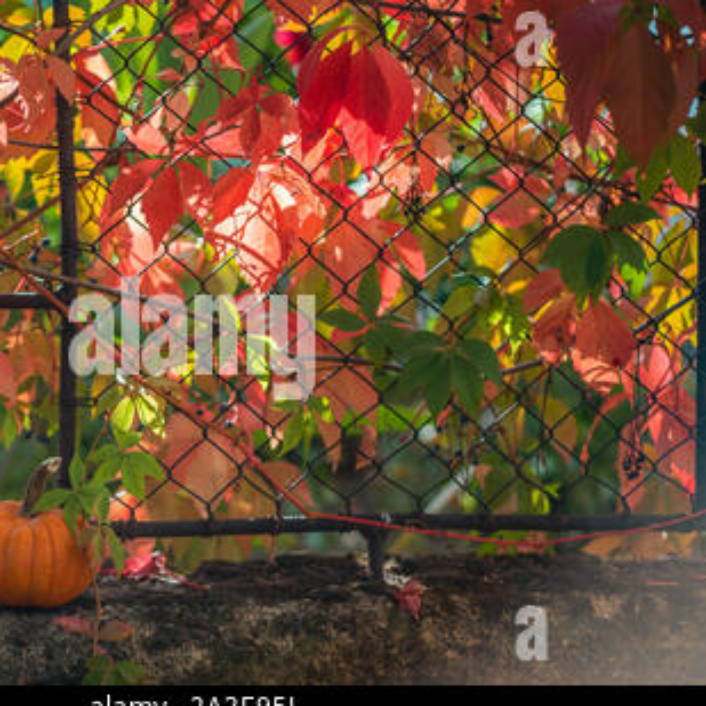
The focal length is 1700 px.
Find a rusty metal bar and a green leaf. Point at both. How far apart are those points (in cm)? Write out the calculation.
Rusty metal bar: at (396, 519), depth ≈ 173.8 cm
Green leaf: at (581, 259), depth ≈ 159.4 cm
Gap across the image ≈ 30.1 cm
Depth gap = 173.8 - 159.4 = 14.4 cm
Straight-line distance = √(gap across the image² + depth gap²) = √(30.1² + 14.4²) = 33.4 cm
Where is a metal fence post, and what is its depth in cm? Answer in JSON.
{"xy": [702, 341], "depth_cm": 178.7}
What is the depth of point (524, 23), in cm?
161.1
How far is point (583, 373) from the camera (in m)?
1.792
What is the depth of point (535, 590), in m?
1.758
